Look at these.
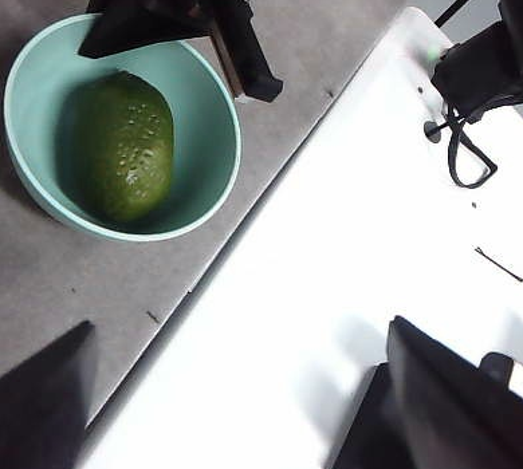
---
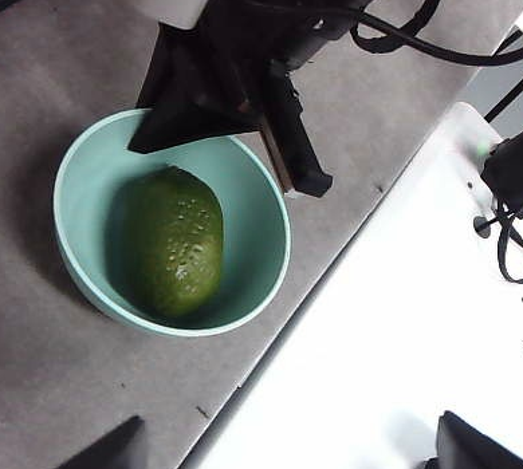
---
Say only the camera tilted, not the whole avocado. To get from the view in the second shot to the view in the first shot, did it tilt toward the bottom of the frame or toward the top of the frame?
toward the bottom of the frame

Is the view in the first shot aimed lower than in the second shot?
yes

